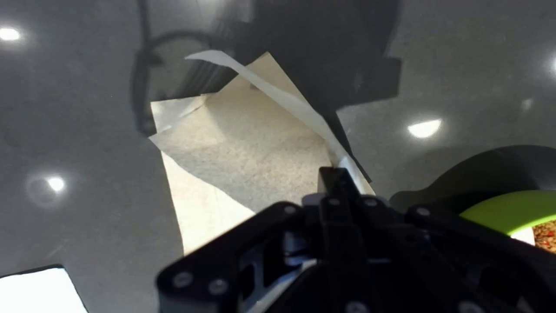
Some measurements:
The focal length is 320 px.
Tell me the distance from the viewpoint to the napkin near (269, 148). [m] Estimated at 0.29 m.
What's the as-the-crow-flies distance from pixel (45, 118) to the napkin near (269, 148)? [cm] ~21 cm
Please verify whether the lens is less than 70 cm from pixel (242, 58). Yes
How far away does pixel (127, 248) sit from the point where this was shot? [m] 0.33 m from the camera.
